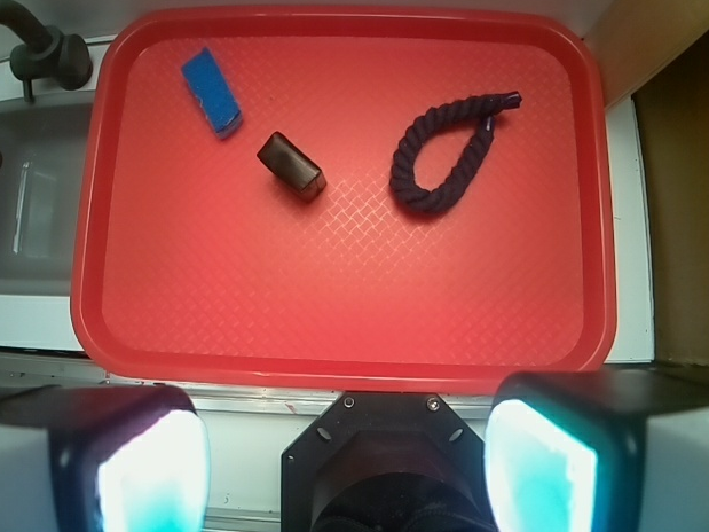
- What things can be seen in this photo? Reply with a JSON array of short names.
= ["red tray", "blue block", "dark brown block", "dark twisted rope", "sink", "faucet", "gripper"]
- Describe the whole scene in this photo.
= A red tray with a textured surface holds a small blue block, a small dark brown block and a dark twisted rope bent into a loop. Part of a sink and a dark faucet show at the left. Black gripper parts with bright, bluish-white glowing surfaces are at the bottom.
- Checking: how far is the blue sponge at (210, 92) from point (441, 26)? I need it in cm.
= 20
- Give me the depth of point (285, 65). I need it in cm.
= 31
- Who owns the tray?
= I can't tell who owns it from the photo.
